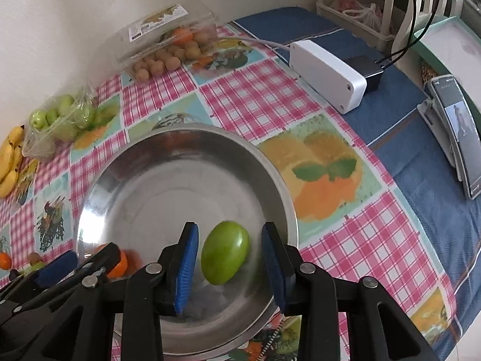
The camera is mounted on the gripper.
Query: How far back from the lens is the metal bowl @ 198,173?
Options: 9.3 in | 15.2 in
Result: 9.3 in
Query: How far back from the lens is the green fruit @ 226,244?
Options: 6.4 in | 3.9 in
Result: 6.4 in
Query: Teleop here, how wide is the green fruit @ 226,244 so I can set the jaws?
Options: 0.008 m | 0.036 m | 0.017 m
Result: 0.036 m
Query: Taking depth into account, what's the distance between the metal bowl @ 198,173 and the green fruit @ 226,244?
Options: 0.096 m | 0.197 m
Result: 0.096 m
